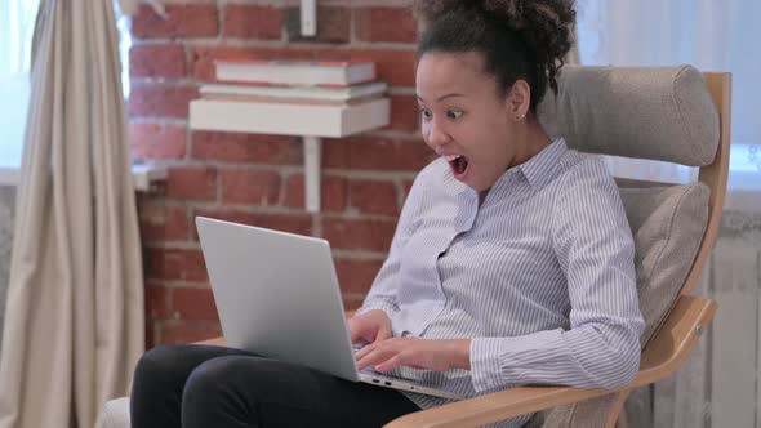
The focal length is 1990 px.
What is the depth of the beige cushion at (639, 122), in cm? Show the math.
Opposite edges: (538, 113), (718, 113)
Real span ≈ 27.7 cm
Span in the image = 718 - 538 = 180 px
Depth = focal length · real span / span in the image = 1990 · 27.7 / 180 = 306.2 cm
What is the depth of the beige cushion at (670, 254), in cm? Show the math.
Opposite edges: (620, 186), (644, 344)
Real span ≈ 24.2 cm
Span in the image = √((644 - 620)² + (344 - 186)²) = 160 px
Depth = focal length · real span / span in the image = 1990 · 24.2 / 160 = 301.0 cm
